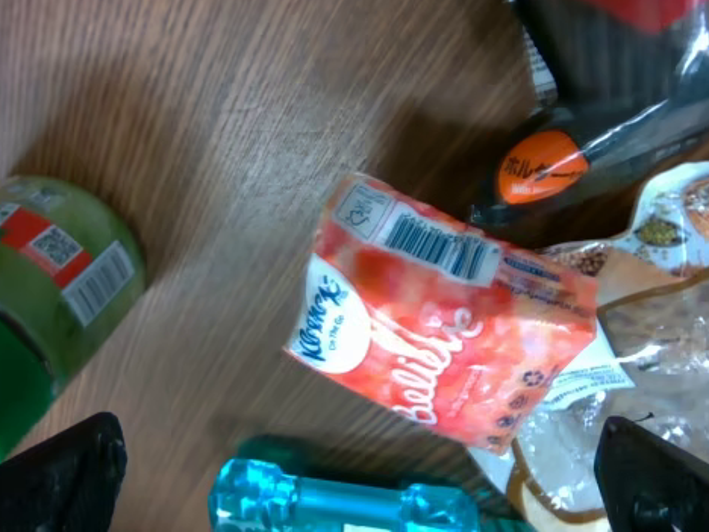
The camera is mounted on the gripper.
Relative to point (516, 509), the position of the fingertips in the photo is higher.
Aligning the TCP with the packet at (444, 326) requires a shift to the right.
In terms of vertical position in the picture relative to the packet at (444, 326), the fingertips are further down.
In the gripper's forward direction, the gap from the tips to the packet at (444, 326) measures 2.8 centimetres.
